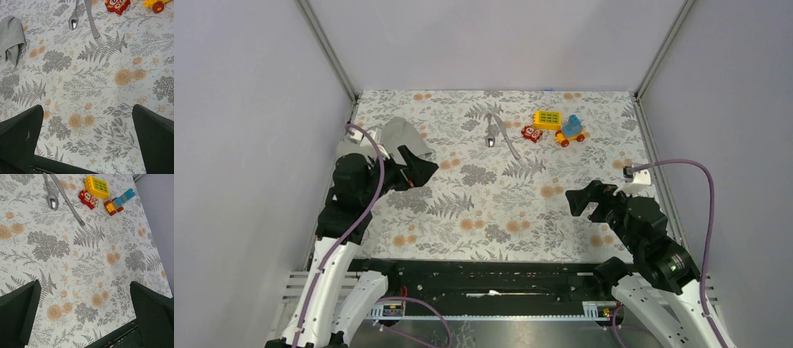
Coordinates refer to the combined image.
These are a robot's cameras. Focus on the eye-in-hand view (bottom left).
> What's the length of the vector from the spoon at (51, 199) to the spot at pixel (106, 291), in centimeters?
34.6 cm
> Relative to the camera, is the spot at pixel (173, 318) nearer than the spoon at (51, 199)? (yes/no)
yes
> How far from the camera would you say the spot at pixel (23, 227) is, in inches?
16.3 in
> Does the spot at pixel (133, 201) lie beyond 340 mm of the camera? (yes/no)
yes
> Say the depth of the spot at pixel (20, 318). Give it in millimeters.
103 mm
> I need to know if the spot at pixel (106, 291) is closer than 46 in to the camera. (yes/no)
yes
